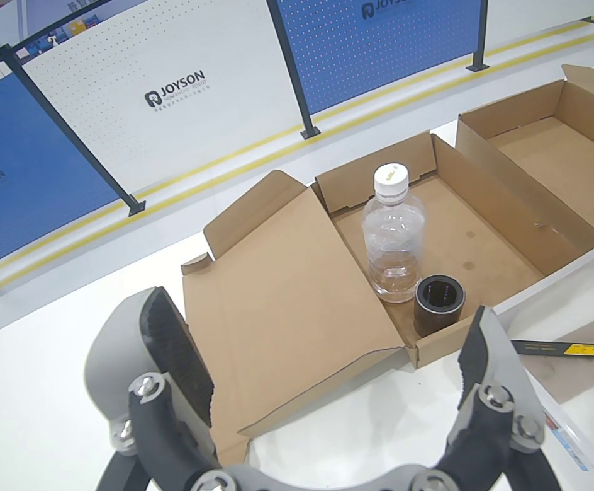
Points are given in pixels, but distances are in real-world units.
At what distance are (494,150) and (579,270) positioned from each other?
0.785ft

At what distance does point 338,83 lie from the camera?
7.658 ft

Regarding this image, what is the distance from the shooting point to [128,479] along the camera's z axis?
7.2cm

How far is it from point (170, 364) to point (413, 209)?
262mm

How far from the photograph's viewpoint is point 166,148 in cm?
232.3

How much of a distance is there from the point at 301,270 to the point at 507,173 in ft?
1.069

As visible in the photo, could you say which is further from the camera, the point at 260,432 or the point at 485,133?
the point at 485,133

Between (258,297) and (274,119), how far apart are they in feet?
7.209

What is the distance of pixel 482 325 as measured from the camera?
0.100 m

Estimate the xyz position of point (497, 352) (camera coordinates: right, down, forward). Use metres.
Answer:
(0.066, 0.034, 0.089)

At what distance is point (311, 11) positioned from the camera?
6.614 ft

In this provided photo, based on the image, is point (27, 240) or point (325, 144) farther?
point (27, 240)

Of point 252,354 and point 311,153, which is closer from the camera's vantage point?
point 252,354

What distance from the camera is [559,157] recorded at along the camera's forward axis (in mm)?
468

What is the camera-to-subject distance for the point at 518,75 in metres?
2.139

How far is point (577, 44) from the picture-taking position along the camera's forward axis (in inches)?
86.53

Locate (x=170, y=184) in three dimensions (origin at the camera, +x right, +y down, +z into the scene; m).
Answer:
(-0.982, -0.465, 2.507)
